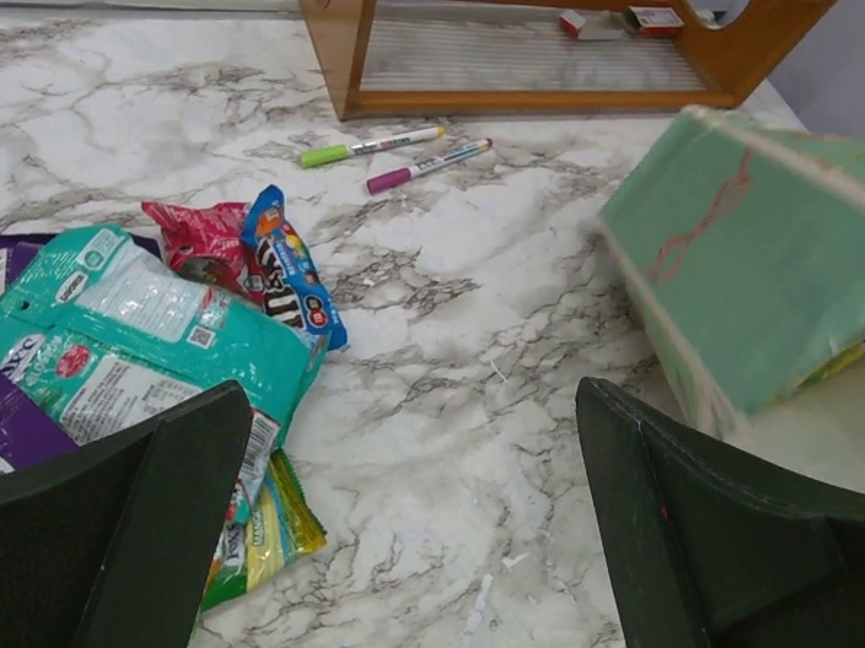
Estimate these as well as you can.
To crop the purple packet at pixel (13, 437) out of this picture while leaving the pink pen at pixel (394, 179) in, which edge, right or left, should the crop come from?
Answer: left
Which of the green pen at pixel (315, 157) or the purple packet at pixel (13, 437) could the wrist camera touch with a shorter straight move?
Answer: the purple packet
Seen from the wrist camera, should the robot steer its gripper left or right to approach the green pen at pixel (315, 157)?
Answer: left
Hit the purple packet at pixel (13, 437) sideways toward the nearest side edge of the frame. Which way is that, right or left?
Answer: left
